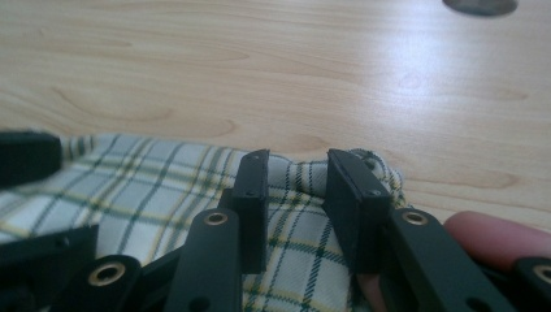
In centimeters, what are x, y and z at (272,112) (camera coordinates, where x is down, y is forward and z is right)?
(-2.4, 16.0, -0.1)

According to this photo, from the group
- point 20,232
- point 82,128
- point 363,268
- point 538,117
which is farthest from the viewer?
point 82,128

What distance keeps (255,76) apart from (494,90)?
138mm

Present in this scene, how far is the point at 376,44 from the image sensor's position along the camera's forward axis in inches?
7.49

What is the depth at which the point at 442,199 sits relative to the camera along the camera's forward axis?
0.120 m

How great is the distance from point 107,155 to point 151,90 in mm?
59

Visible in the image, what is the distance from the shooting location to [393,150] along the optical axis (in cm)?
13.7

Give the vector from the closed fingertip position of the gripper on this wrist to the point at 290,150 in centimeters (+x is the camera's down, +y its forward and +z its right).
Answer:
(-0.9, 3.0, -0.1)

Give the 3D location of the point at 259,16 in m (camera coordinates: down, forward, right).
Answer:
(-0.113, 0.228, -0.013)

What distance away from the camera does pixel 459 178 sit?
12.5 cm

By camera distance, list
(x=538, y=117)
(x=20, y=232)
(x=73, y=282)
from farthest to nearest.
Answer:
(x=538, y=117) > (x=20, y=232) > (x=73, y=282)

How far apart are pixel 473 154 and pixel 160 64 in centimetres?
19.8

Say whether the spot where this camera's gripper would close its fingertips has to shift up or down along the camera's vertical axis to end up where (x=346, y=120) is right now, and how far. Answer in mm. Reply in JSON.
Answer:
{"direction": "up", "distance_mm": 25}

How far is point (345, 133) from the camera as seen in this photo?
14.6 centimetres

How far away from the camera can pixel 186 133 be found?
0.156 meters

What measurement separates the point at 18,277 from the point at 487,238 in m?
0.118

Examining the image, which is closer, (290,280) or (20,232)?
(290,280)

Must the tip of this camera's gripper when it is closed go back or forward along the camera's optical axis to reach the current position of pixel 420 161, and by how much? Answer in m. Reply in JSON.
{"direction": "forward", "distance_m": 0.020}

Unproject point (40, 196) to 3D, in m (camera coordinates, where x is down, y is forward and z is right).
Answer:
(0.019, 0.130, -0.109)

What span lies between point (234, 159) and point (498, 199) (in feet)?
0.377

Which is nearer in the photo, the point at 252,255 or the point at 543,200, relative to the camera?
the point at 252,255

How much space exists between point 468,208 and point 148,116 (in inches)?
6.68

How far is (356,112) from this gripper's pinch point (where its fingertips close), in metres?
0.062

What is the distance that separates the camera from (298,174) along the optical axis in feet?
0.348

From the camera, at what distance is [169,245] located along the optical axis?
9.2 cm

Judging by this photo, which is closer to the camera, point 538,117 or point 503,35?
point 538,117

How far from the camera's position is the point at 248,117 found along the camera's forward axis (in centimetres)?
15.9
